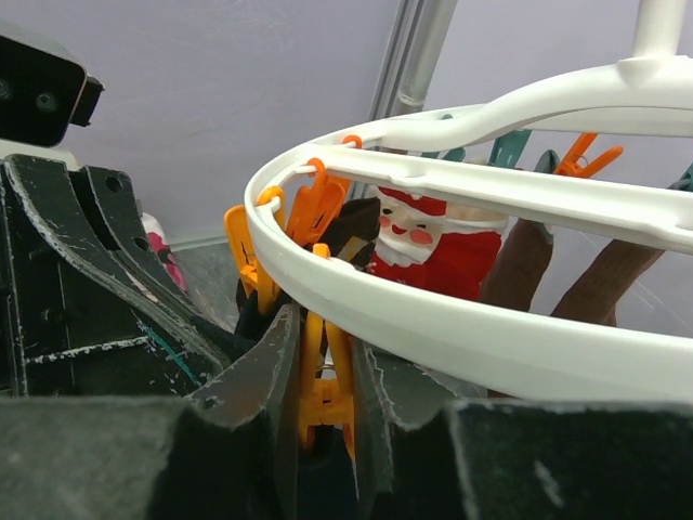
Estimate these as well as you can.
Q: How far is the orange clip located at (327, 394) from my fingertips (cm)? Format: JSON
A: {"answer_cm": 2.6}
